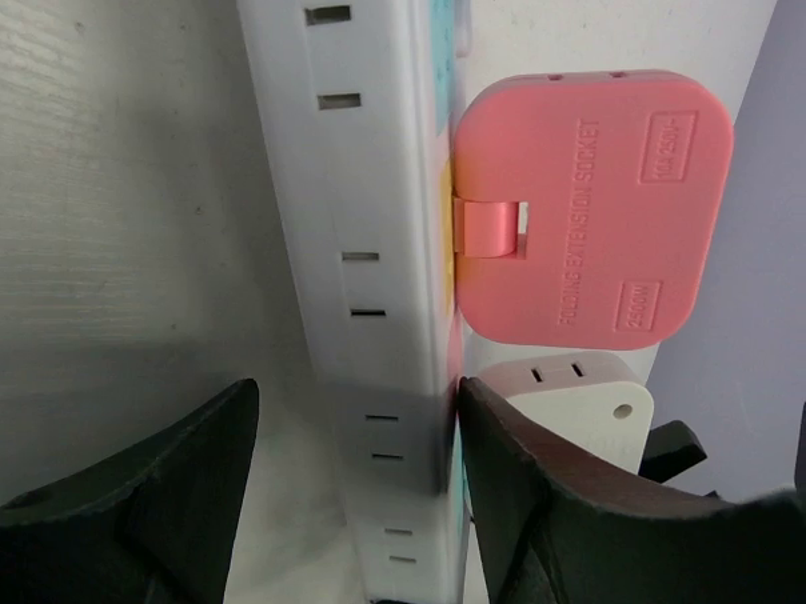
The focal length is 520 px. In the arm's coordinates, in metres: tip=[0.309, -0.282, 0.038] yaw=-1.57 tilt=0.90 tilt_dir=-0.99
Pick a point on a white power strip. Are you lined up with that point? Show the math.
White power strip: pixel (354, 63)
Where the gripper would land, going straight down: (293, 351)
Offset right in the picture ≈ -0.026 m (measured in the arm's xy plane; from this camera angle, the point appears right of the landing spot)
Offset up in the picture ≈ 0.082 m
Picture right, in the arm's axes = (cos(yaw), sin(yaw)) = (cos(-1.57), sin(-1.57)) = (0.001, -1.000)
Picture up, in the arm's axes = (-sin(yaw), cos(yaw)) = (1.000, 0.001)
Move = offset right × picture right + offset up × picture up = -0.026 × (0.001, -1.000) + 0.082 × (1.000, 0.001) = (0.082, 0.026) m
Target = tip + move = (0.309, -0.282) + (0.082, 0.026) = (0.391, -0.256) m
Length of the move = √(0.082² + 0.026²) = 0.086 m
Lined up (within 0.02 m)? 0.086 ≥ 0.02, so no
